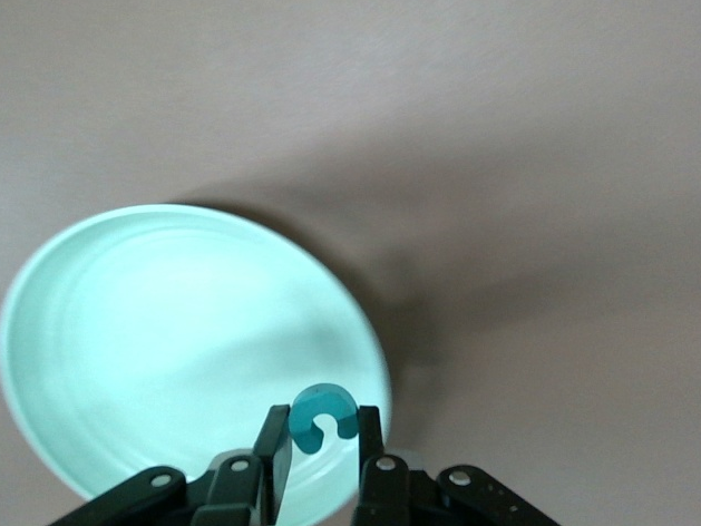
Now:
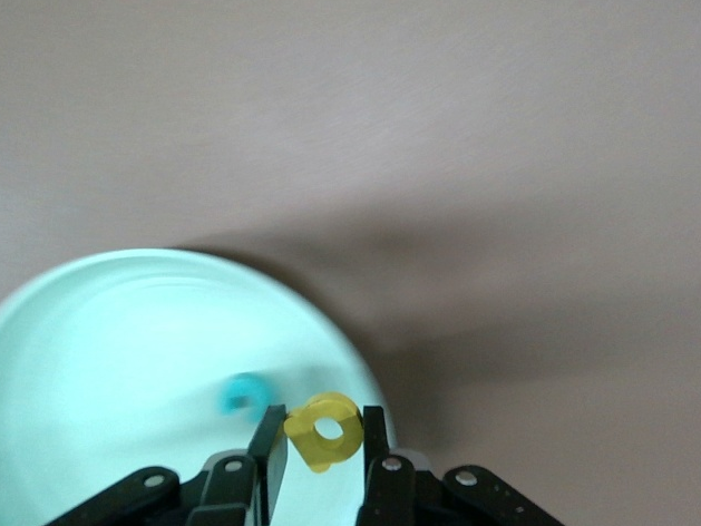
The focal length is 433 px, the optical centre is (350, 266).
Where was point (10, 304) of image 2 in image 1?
[23, 271]
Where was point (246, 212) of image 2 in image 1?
[242, 162]
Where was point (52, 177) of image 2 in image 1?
[46, 142]
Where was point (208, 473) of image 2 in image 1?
on the gripper
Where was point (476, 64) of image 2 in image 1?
out of view
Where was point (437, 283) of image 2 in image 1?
[441, 221]
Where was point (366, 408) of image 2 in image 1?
on the gripper
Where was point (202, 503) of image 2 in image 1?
on the gripper
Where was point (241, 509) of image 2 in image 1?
on the gripper
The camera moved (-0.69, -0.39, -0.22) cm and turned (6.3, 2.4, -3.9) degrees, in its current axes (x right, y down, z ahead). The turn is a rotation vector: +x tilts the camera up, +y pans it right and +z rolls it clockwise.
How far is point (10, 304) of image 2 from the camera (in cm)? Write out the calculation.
In image 1: (23, 271)
Lens distortion: small
Corrected for the turn = (23, 271) rotated by (-6.3, -2.4, 3.9) degrees = (-9, 296)
Parallax in x = -9 - 10 = -19 px
Pixels from centre = -9 - 350 = -359 px
Depth = (focal length · move right - pixels from centre · move ahead) / parallax = (433 · (-0.69) - (-359) · (-0.22)) / (-19) = (-298.77 - 78.98) / (-19) = -377.75 / (-19) = 19.9 cm
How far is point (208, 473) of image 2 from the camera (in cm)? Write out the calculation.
In image 1: it moves with the camera, so can't triangulate
Depth ≈ 11.6 cm
